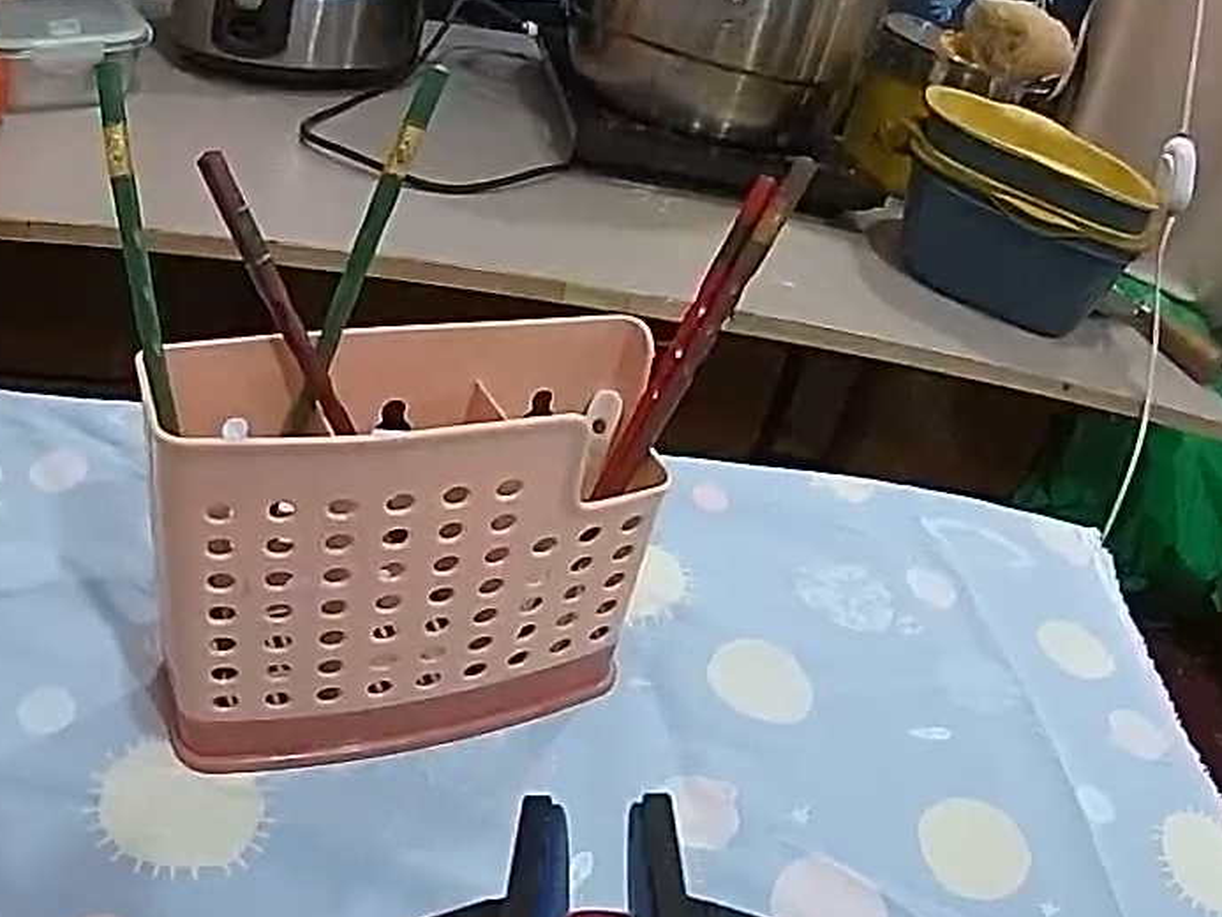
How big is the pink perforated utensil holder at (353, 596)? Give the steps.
Physical size ≈ 15.9 cm
Opposite edges: (394, 329), (424, 744)
Apparent size = √((424 − 394)² + (744 − 329)²) = 416 px
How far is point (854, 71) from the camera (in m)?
0.879
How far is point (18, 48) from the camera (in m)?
0.705
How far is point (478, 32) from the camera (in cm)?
118.4
